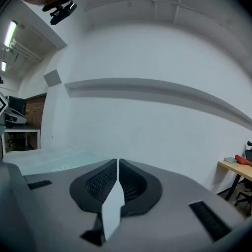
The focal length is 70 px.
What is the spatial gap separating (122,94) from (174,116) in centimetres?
59.8

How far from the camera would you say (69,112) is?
2.888 ft

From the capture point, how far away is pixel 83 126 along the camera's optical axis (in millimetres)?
839

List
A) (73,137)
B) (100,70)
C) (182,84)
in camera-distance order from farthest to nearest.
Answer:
1. (73,137)
2. (100,70)
3. (182,84)

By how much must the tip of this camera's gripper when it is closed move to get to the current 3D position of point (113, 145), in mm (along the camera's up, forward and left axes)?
(-154, 675, 117)

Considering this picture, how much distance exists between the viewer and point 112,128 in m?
0.78

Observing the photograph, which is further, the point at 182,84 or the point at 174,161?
the point at 174,161

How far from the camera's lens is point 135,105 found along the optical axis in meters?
0.75

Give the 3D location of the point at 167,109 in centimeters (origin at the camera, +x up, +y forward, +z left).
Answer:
(16.6, 70.6, -42.6)

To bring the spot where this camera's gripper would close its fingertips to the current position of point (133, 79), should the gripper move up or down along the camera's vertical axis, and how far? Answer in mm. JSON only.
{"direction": "up", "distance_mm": 496}

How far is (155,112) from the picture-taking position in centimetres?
72.3

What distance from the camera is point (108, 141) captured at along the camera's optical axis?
2.586ft

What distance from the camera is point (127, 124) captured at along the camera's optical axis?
2.499 ft

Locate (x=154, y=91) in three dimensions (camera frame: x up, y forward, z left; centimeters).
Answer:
(35.6, 72.2, -30.6)

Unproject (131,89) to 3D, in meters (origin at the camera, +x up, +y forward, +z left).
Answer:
(0.389, 0.754, -0.065)

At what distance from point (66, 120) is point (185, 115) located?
1520mm

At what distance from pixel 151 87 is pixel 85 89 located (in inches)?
31.76

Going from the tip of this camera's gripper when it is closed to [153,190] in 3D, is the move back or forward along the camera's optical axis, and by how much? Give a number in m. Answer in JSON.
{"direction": "back", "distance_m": 0.059}

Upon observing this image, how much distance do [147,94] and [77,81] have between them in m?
0.84

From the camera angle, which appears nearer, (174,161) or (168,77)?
(168,77)

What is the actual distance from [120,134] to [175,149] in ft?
1.96

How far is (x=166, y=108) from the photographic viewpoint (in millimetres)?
707

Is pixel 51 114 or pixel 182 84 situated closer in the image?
pixel 182 84

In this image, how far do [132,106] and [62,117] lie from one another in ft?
3.16

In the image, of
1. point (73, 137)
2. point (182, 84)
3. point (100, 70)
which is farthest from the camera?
point (73, 137)

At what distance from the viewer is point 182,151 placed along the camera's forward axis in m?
0.68

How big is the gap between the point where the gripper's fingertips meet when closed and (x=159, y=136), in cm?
70.8
